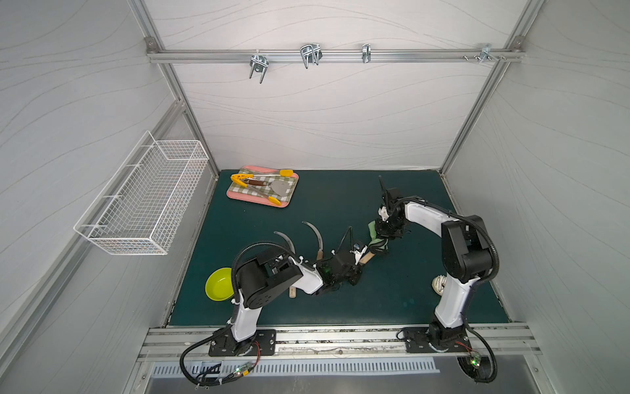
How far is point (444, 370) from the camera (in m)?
0.708
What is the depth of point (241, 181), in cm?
115.8
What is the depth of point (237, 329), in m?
0.597
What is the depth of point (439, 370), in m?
0.709
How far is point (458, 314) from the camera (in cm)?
61.3
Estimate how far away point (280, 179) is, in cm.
119.5
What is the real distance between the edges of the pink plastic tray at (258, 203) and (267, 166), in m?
0.223
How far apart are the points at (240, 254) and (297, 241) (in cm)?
48.9
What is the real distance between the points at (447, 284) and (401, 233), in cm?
30.1
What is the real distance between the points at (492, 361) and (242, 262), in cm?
79.1
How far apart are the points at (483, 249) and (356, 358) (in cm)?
49.0
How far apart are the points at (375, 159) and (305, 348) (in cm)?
88.5
